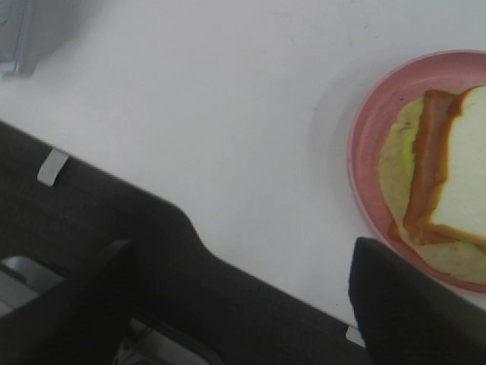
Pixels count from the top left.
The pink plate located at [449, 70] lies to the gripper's right.
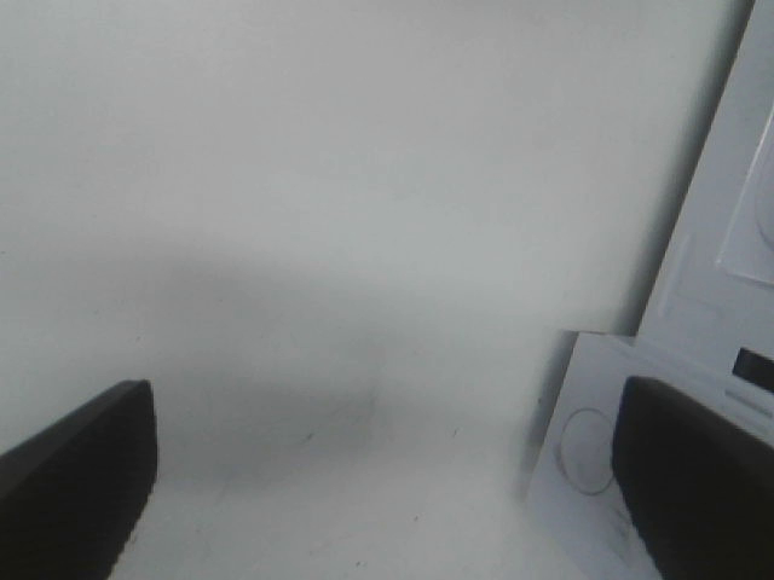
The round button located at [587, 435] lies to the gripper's right.
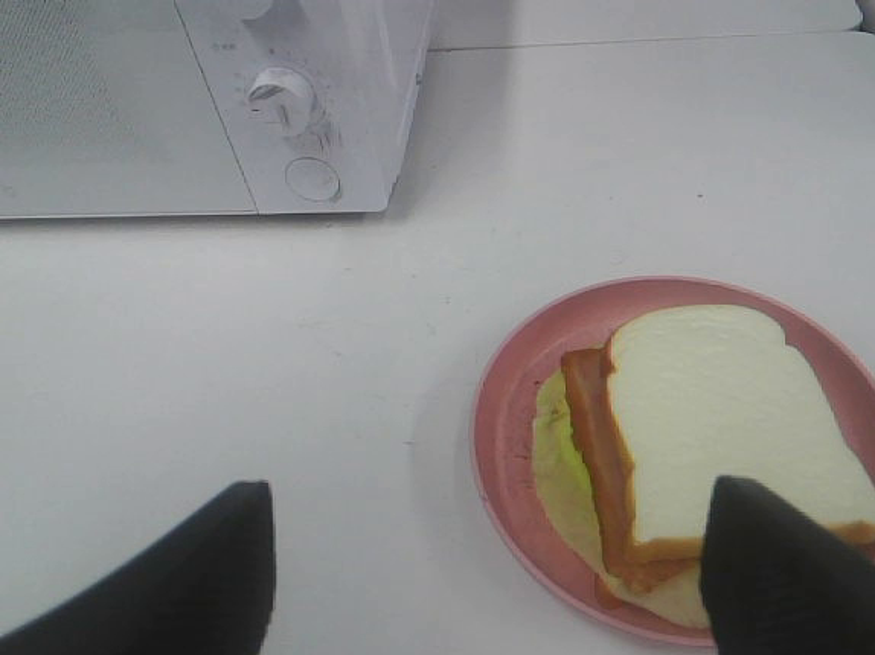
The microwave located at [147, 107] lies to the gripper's left.
